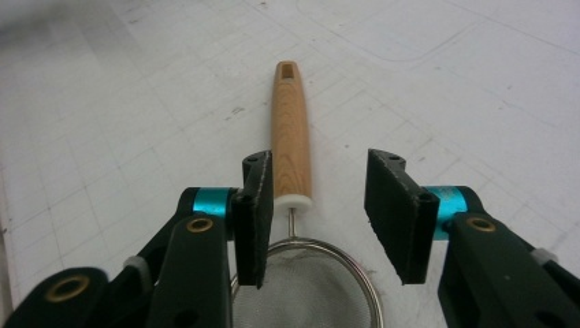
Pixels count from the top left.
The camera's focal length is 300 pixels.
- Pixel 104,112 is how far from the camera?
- 23.3 cm
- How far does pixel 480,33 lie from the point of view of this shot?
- 23.2 cm
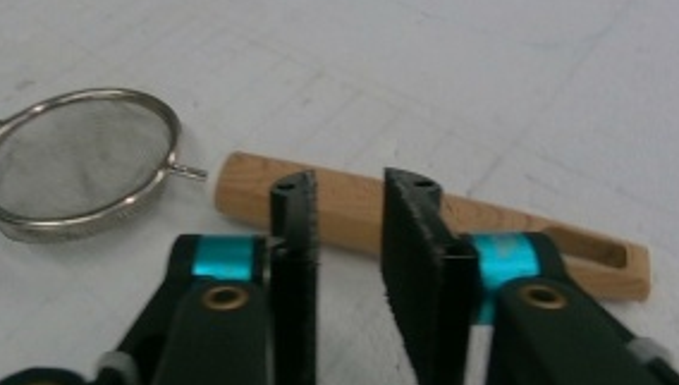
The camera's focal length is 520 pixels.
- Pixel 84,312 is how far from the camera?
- 14.7 cm
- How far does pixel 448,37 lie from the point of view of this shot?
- 22.2 cm
